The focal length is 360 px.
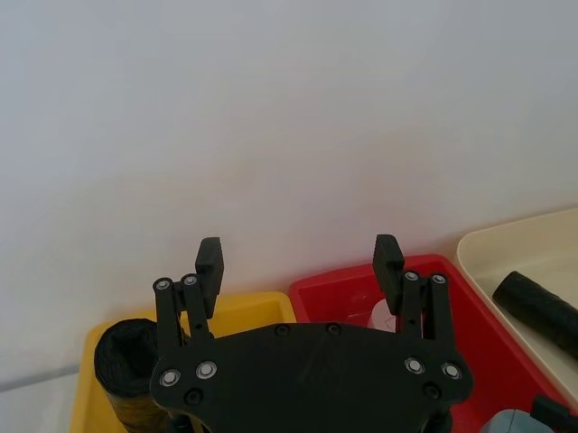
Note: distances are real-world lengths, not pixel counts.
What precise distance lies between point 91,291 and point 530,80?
17.60 inches

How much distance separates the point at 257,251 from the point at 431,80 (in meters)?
0.212

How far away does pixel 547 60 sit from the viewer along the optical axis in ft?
1.113

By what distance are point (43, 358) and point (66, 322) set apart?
5.5cm

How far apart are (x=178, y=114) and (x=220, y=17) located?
0.065 metres

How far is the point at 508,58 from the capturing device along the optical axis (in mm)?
317

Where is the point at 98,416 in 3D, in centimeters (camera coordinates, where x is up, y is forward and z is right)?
(-15.2, 27.0, -14.5)

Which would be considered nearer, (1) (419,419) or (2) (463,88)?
(1) (419,419)

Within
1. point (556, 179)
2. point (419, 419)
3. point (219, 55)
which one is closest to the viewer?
point (419, 419)

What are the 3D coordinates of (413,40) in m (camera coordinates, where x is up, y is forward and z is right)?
(0.136, 0.269, 0.095)

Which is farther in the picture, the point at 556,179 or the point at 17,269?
the point at 556,179

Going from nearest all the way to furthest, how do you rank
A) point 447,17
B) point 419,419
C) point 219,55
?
point 419,419
point 219,55
point 447,17

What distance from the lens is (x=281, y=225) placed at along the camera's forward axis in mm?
325

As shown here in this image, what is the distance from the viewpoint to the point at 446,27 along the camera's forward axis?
274 mm

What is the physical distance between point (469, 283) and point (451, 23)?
24.6 centimetres

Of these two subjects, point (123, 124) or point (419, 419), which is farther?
point (123, 124)

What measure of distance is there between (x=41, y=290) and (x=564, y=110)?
21.42 inches

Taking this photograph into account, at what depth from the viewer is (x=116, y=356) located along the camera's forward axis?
19.3 centimetres

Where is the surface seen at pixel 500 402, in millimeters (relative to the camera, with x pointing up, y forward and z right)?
(-168, 319, 193)

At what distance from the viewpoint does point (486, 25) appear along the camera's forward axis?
28.7 centimetres

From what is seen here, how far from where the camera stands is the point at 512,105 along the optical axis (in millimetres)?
355

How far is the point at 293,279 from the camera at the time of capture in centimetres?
37.6

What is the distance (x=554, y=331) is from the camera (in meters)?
0.399
